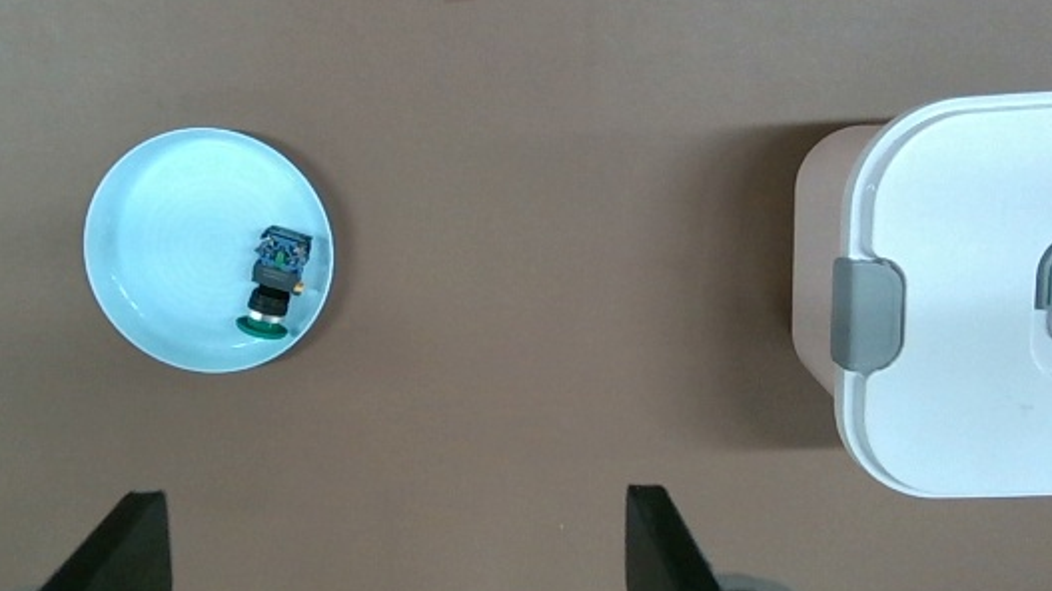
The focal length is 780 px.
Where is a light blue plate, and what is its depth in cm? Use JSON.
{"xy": [180, 212], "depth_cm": 57.8}
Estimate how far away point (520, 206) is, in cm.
57.6
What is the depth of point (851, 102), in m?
0.56
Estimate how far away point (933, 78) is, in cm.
55.6
